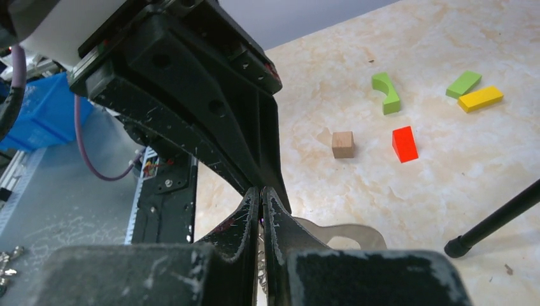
In reality, the red block at (404,145) is 1.1 inches wide.
At its longest, the red block at (404,145) measures roughly 1.9 inches.
The distance from the camera to the green block at (467,81) is 16.8 inches.
Side to side, the width of the tan wooden cube is about 1.2 inches.
